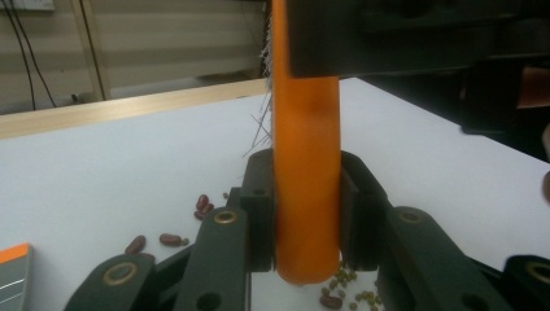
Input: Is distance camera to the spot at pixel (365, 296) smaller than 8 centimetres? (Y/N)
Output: N.
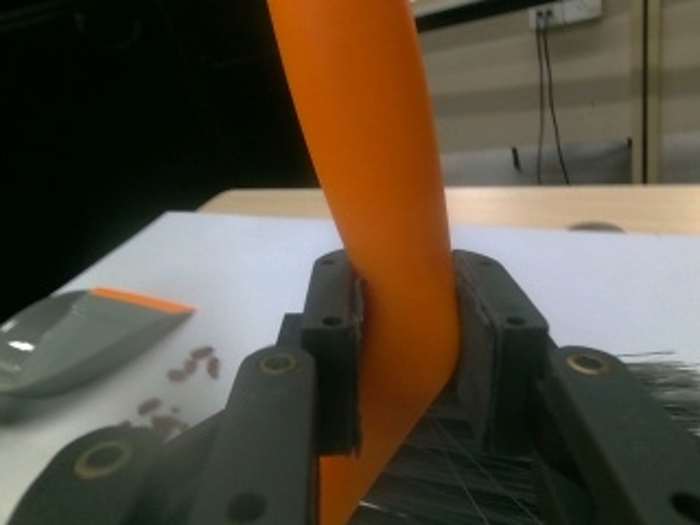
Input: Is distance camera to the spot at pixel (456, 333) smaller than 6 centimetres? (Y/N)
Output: N.
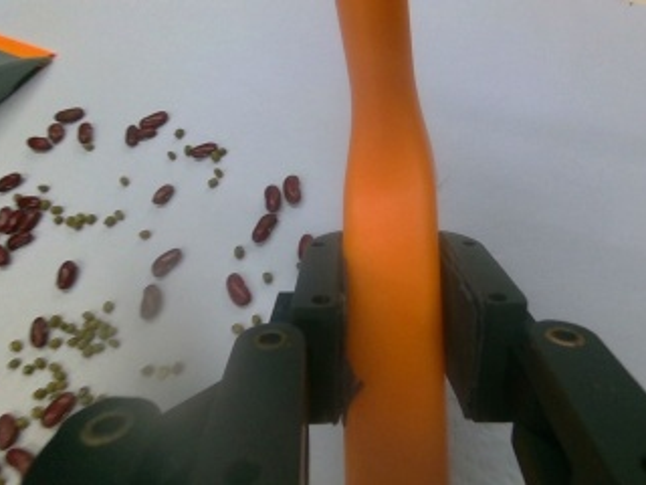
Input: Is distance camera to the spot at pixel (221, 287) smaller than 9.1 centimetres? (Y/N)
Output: N.
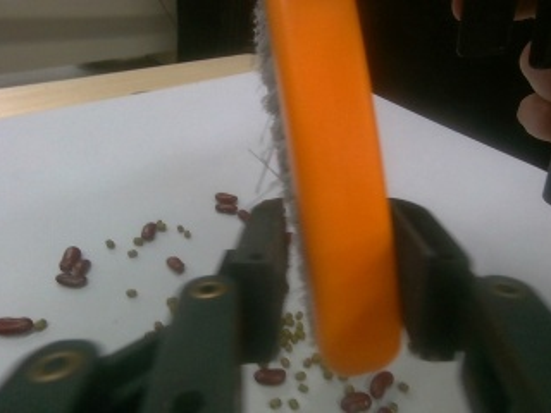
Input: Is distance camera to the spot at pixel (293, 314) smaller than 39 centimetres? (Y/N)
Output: Y.
